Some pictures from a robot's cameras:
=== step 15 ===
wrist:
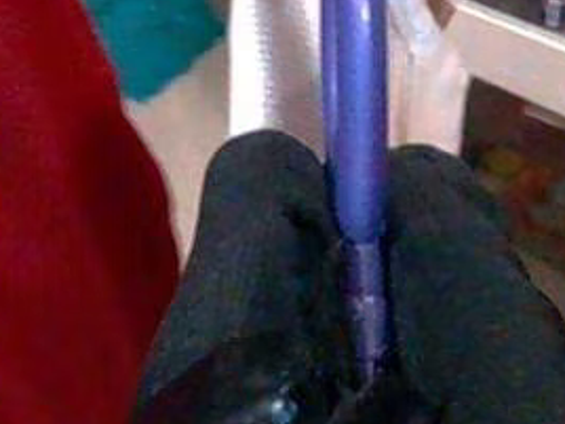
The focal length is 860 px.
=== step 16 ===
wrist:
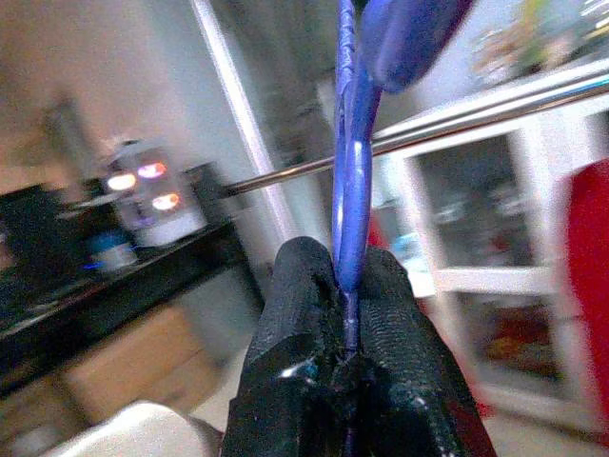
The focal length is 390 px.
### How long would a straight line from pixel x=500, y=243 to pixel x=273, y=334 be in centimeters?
94.9 cm

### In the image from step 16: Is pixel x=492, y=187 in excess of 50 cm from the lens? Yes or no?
yes

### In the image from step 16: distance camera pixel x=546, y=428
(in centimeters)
94.1 cm

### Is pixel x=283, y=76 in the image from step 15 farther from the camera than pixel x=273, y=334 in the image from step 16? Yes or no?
yes

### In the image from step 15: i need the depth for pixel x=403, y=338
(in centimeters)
6.9 cm

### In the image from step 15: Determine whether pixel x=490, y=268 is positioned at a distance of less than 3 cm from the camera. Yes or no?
no

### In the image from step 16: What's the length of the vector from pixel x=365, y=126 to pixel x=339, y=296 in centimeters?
3.2 cm

